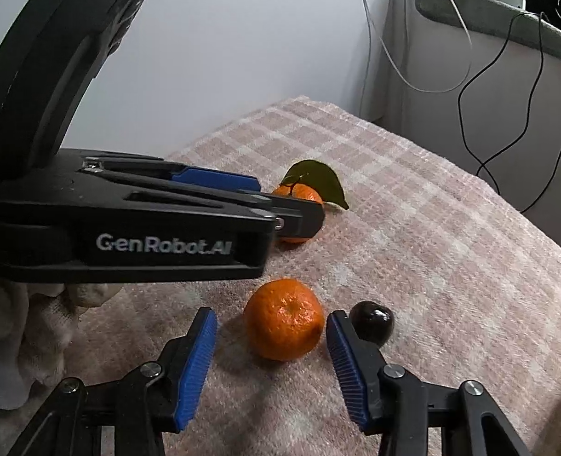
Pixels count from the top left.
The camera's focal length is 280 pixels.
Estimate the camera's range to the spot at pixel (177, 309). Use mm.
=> around 152 mm
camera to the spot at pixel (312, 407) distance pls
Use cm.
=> around 11.4 cm
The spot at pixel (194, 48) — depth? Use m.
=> around 0.240 m
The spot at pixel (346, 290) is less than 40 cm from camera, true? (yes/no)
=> yes
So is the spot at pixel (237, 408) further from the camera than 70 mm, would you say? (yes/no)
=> yes
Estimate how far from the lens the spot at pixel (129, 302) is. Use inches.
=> around 6.1 in
